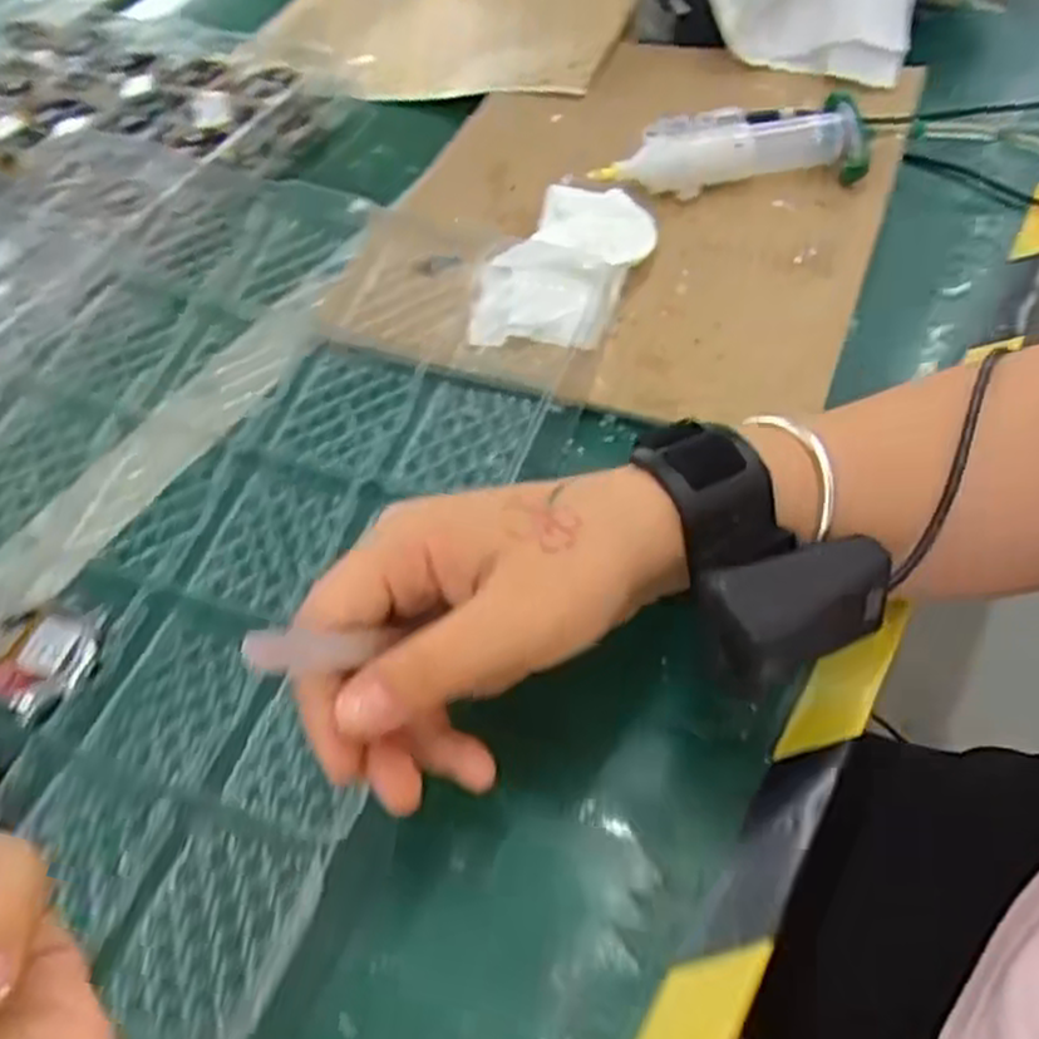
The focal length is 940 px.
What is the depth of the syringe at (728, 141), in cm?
50.5
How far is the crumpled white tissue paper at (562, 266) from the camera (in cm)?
46.4
